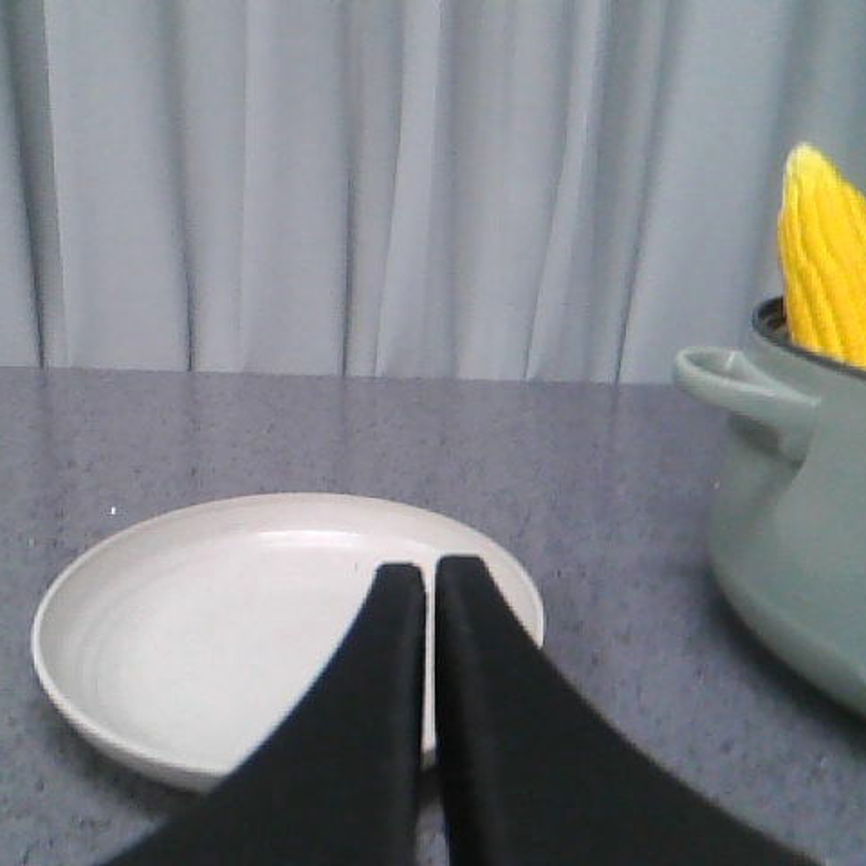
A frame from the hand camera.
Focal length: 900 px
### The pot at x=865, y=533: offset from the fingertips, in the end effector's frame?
right by 6.0 inches, then down by 3.4 inches, then forward by 6.6 inches

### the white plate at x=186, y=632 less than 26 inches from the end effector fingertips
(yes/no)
yes

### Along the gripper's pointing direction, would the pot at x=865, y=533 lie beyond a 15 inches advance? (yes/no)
no

